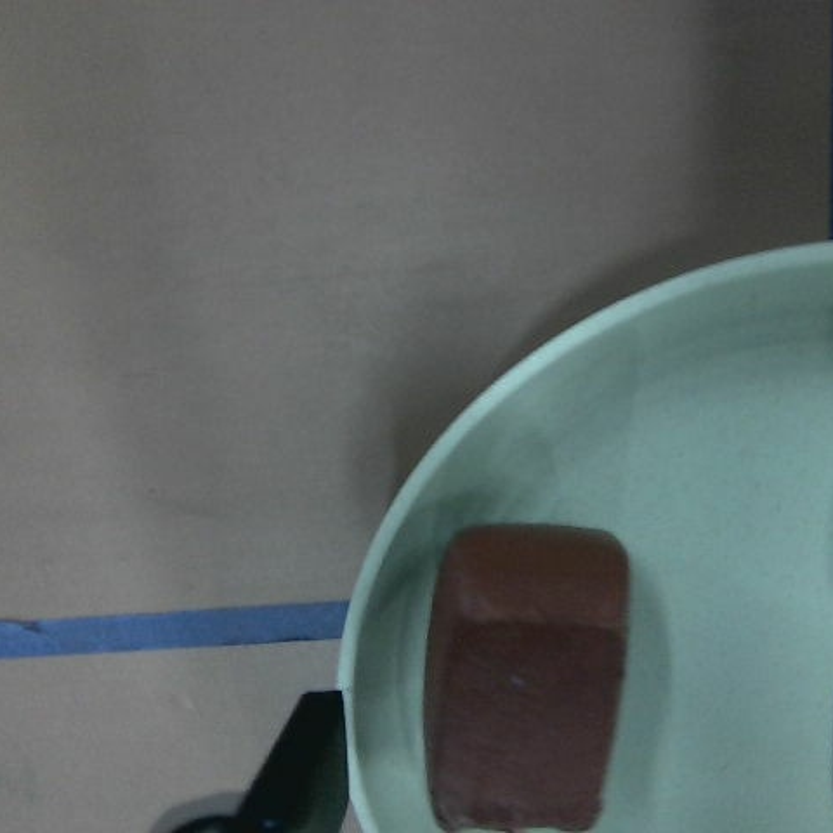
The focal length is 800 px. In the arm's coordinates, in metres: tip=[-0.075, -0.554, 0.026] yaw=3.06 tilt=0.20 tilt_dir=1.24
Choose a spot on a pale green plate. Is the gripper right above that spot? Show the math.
Pale green plate: at (818, 438)
Going straight down, the gripper lands at: (585, 707)
Error right in the image ≈ 0.049 m
Error up in the image ≈ 0.048 m
Image right, in the arm's axes = (cos(yaw), sin(yaw)) = (cos(3.06), sin(3.06)) = (-0.997, 0.082)
Image up, in the arm's axes = (-sin(yaw), cos(yaw)) = (-0.082, -0.997)
Move = error right × image right + error up × image up = 0.049 × (-0.997, 0.082) + 0.048 × (-0.082, -0.997) = (-0.053, -0.044) m
Goal = tip + move = (-0.075, -0.554) + (-0.053, -0.044) = (-0.128, -0.598) m
Length of the move = √((-0.053)² + (-0.044)²) = 0.069 m
Lined up (within 0.02 m)? 0.069 ≥ 0.02, so no
